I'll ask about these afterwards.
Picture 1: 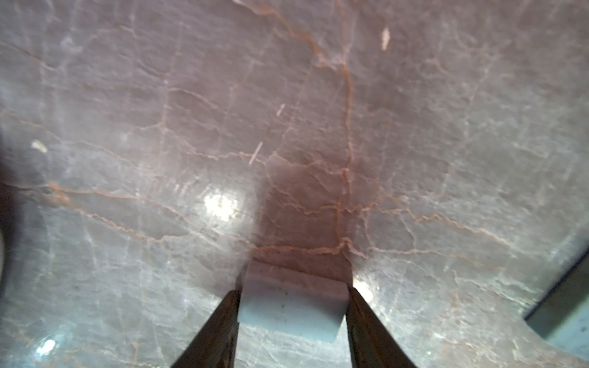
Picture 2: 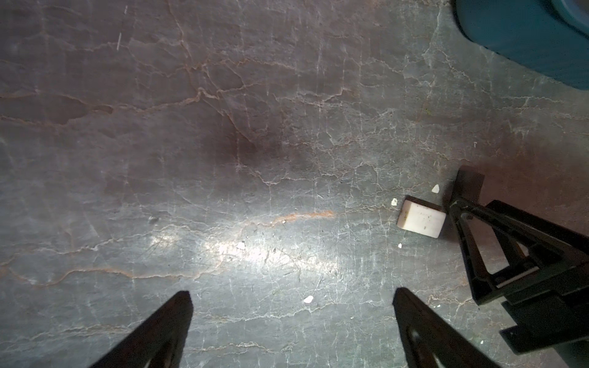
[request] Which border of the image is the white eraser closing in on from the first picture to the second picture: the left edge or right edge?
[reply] Right edge
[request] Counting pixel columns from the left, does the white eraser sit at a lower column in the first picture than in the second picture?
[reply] Yes
